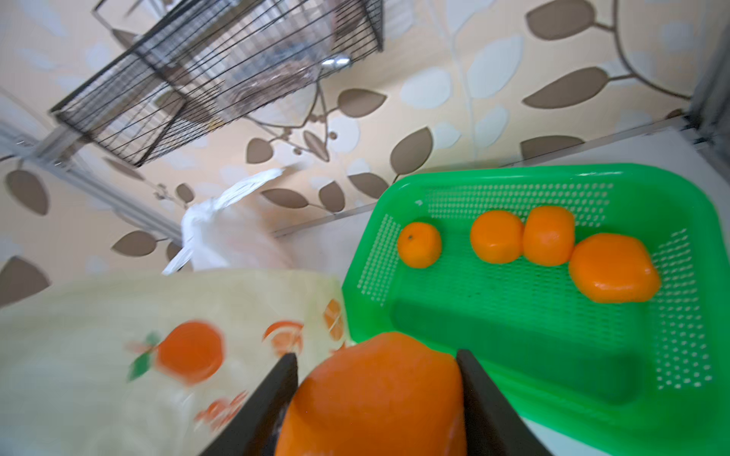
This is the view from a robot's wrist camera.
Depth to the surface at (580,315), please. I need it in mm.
Roughly 309mm.
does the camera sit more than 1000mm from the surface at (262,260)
no
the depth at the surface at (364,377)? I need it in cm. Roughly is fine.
Maybe 8cm.
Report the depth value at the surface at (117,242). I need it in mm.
684mm.
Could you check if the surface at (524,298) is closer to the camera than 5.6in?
no
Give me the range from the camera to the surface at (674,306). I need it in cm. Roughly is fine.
Depth: 25cm.
